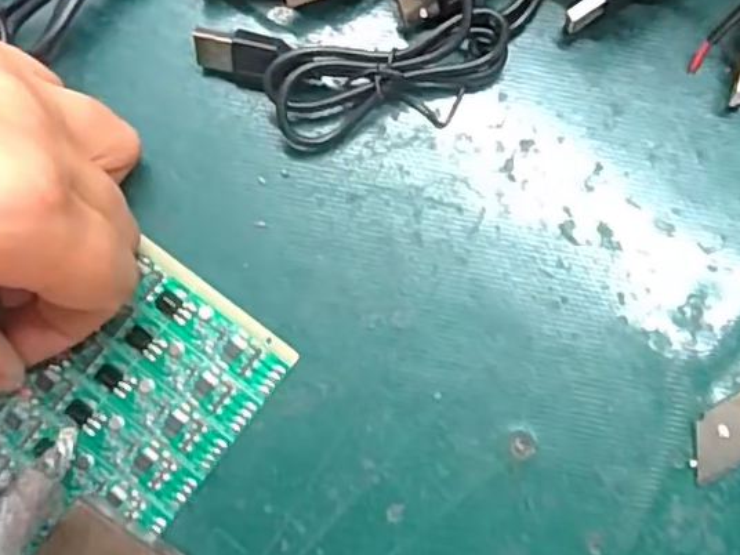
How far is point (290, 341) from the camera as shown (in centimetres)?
23.2

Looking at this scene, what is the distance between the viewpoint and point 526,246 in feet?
0.77

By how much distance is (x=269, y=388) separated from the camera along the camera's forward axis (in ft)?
0.75

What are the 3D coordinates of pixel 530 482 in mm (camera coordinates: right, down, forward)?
(47, 60, 222)

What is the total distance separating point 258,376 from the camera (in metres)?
0.23

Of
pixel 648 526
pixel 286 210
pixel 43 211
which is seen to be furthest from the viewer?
pixel 286 210

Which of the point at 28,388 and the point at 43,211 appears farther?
the point at 28,388

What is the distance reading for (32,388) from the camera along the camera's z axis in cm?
23.0

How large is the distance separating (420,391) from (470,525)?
0.134 ft

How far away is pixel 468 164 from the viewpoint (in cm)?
24.1

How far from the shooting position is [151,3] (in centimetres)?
25.5

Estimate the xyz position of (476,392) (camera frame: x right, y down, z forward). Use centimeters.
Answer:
(3.2, 3.4, 22.9)

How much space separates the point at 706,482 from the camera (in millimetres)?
218

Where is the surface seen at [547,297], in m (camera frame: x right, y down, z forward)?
(0.054, 0.006, 0.232)

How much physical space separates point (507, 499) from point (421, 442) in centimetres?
3.0

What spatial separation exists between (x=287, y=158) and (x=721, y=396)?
150 millimetres

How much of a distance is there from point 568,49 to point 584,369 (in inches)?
4.07

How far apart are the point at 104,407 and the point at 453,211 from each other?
0.12 metres

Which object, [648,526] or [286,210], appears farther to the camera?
[286,210]

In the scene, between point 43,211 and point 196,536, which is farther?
point 196,536

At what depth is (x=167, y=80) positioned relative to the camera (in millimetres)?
250

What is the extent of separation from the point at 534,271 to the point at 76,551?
5.90 inches

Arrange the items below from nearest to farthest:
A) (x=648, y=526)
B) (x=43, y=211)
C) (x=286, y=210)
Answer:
(x=43, y=211) < (x=648, y=526) < (x=286, y=210)
